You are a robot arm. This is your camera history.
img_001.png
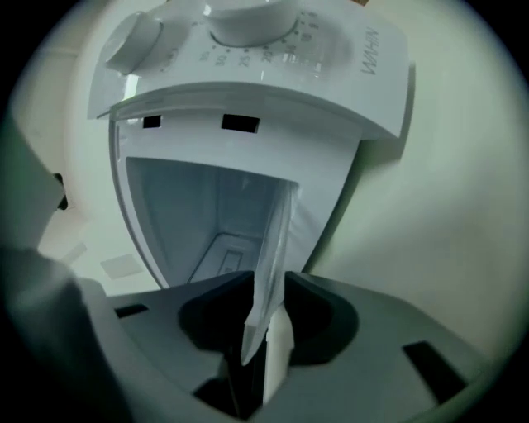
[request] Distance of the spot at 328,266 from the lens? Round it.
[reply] 0.11 metres
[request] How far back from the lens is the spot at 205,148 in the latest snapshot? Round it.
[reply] 0.07 metres
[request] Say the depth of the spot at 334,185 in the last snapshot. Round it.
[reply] 0.08 metres
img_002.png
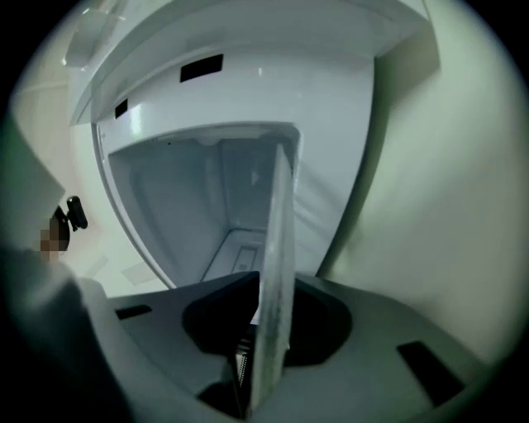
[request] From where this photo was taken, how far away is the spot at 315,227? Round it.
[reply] 0.07 metres
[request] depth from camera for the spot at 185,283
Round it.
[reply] 0.20 metres
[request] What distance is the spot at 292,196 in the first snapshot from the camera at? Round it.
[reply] 0.11 metres
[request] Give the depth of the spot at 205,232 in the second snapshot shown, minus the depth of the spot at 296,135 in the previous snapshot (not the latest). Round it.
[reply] 0.20 metres
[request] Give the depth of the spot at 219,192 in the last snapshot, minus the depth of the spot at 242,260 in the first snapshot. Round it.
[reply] -0.06 metres
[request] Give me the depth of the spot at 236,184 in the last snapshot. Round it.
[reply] 0.34 metres
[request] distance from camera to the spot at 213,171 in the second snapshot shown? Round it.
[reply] 0.27 metres
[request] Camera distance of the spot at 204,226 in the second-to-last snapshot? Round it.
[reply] 0.31 metres
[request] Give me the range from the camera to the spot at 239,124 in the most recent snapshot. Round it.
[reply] 0.05 metres
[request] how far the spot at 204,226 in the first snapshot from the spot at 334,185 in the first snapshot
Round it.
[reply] 0.32 metres
